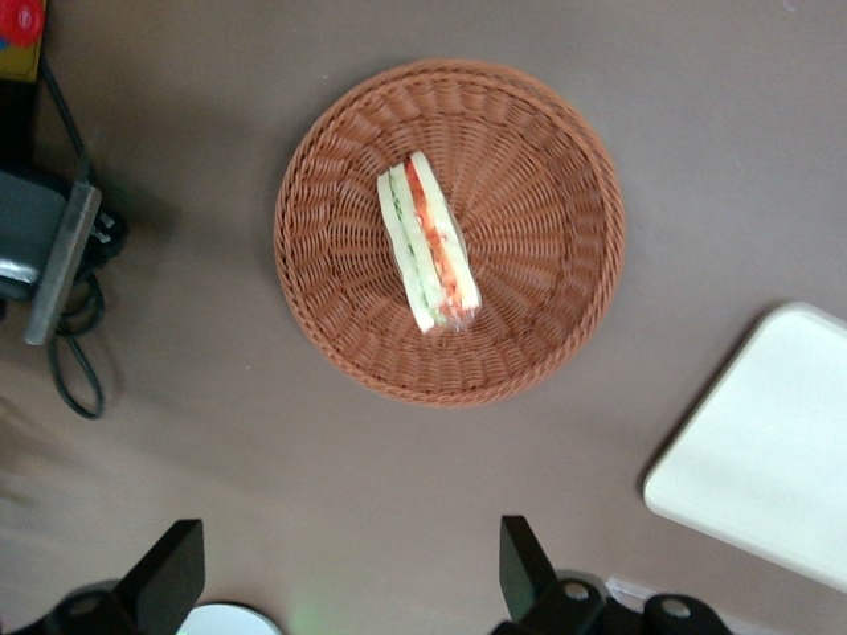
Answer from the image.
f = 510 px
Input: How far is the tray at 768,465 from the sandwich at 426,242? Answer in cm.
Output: 46.8
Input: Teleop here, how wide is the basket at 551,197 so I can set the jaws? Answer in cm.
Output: 29.3
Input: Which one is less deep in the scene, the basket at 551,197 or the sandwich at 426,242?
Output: sandwich
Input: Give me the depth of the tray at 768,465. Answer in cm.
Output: 56.4
